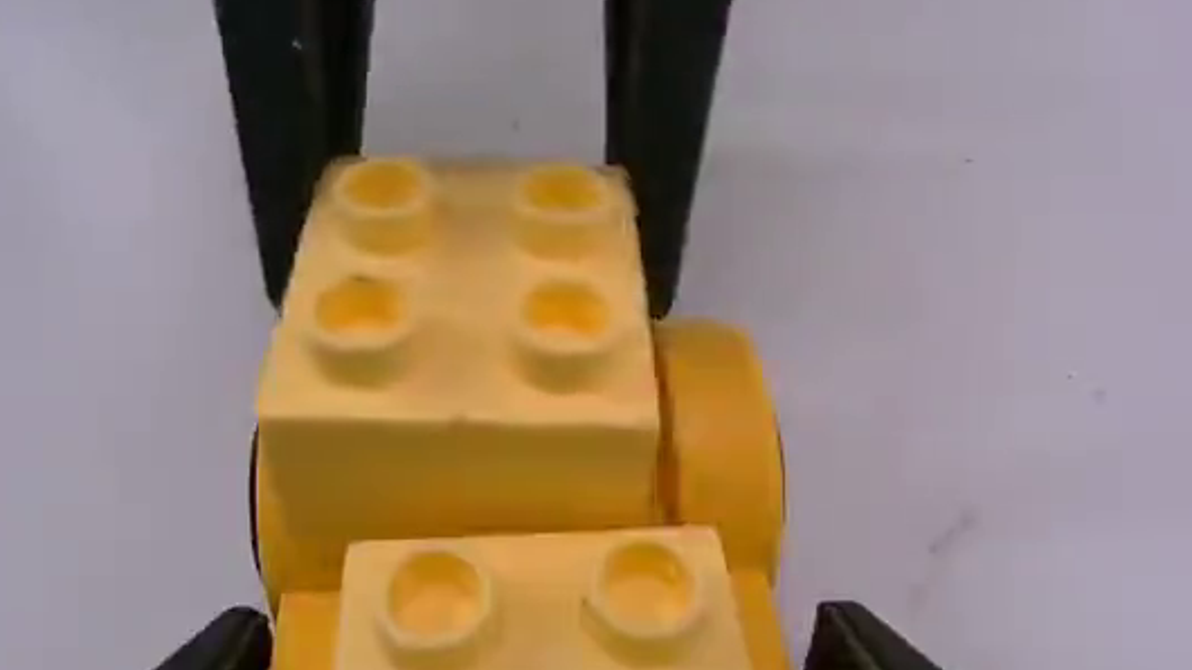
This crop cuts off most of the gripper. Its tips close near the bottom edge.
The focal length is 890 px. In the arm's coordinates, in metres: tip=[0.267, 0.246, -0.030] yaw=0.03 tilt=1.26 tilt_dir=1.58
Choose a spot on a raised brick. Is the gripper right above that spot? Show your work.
Raised brick: pixel (459, 369)
Going straight down, the gripper lands at: (555, 657)
Error right in the image ~ -0.010 m
Error up in the image ~ 0.008 m
Image right, in the arm's axes = (cos(yaw), sin(yaw)) = (cos(0.03), sin(0.03)) = (1.000, 0.030)
Image up, in the arm's axes = (-sin(yaw), cos(yaw)) = (-0.030, 1.000)
Move = error right * image right + error up * image up = -0.010 * (1.000, 0.030) + 0.008 * (-0.030, 1.000) = (-0.010, 0.008) m
Target = tip + move = (0.267, 0.246) + (-0.010, 0.008) = (0.257, 0.254) m
Distance to move = sqrt((-0.010)**2 + 0.008**2) = 0.013 m
Lined up (within 0.02 m)? 0.013 < 0.02, so yes
